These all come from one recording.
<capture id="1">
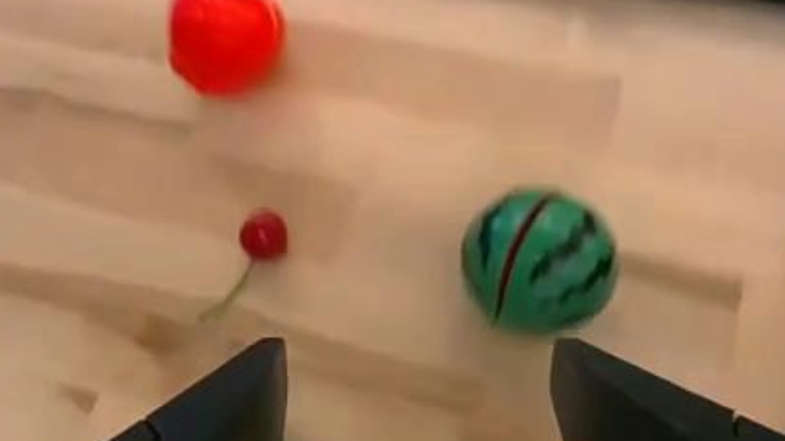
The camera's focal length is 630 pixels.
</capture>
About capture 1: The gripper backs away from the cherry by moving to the right.
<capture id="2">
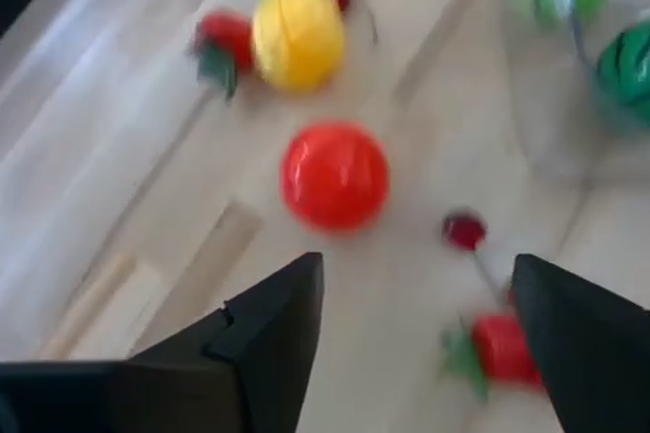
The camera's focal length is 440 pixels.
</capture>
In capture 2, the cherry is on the right.
